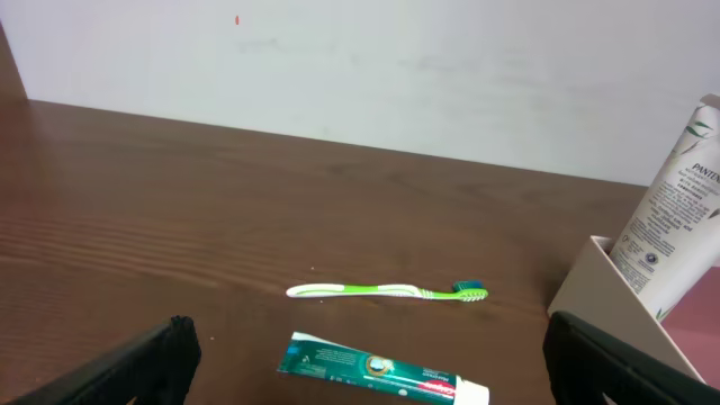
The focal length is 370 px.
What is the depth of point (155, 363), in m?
0.08
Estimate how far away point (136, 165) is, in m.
0.47
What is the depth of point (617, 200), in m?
0.57
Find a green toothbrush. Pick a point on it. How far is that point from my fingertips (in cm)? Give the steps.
Where the fingertips would meet: pixel (359, 333), depth ~ 9.5 cm
Green toothbrush: pixel (468, 290), depth ~ 35.0 cm
Forward = object depth - fingertip depth = 35.0 - 9.5 = 25.5 cm
Right of the fingertips ~ 10.2 cm
Down from the fingertips ~ 5.0 cm
Straight-line distance = sqrt(forward**2 + right**2 + down**2) = sqrt(25.5**2 + 10.2**2 + 5.0**2) = 27.9 cm
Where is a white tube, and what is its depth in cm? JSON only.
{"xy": [666, 251], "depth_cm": 24.1}
